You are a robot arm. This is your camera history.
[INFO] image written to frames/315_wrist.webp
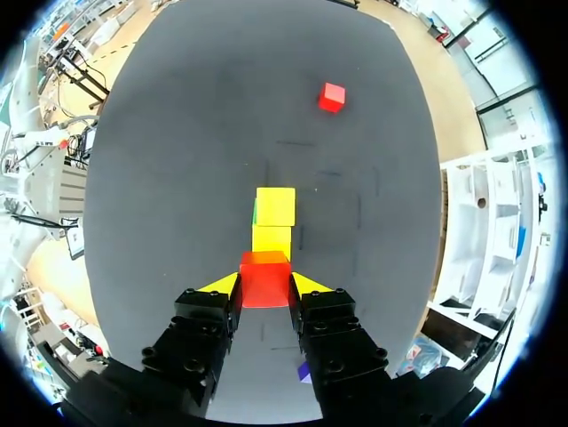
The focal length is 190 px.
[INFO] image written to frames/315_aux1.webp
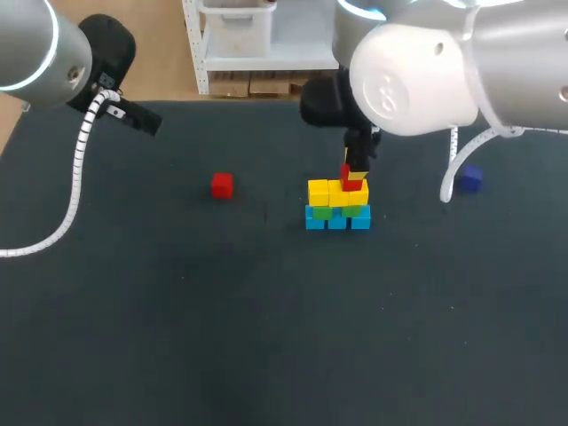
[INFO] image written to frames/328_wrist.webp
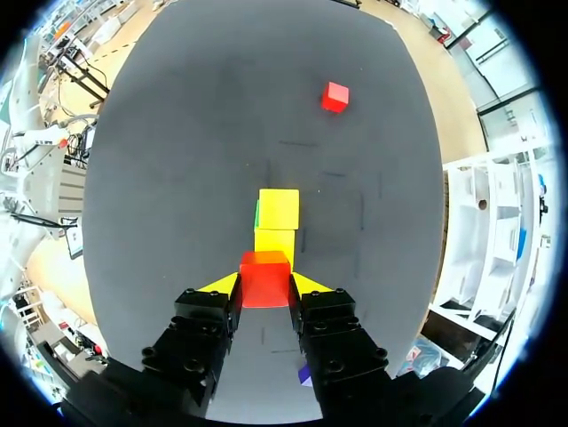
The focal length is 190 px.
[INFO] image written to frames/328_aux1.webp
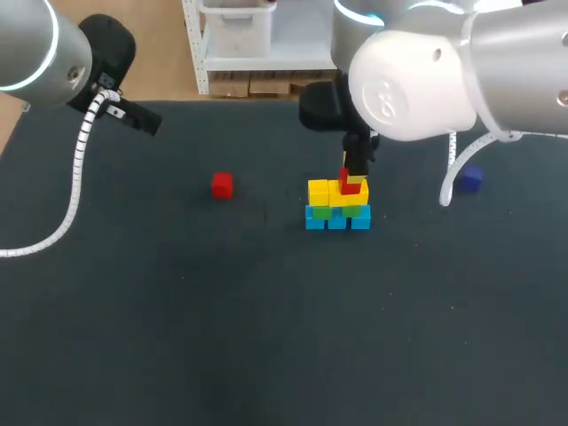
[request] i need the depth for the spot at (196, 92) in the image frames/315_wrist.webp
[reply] Approx. 23.0 cm.
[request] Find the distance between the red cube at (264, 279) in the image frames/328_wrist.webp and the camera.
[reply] Approx. 10.3 cm.
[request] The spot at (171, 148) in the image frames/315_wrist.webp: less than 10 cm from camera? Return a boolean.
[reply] False
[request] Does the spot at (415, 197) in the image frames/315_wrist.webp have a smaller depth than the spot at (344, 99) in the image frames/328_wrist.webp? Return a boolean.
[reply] False
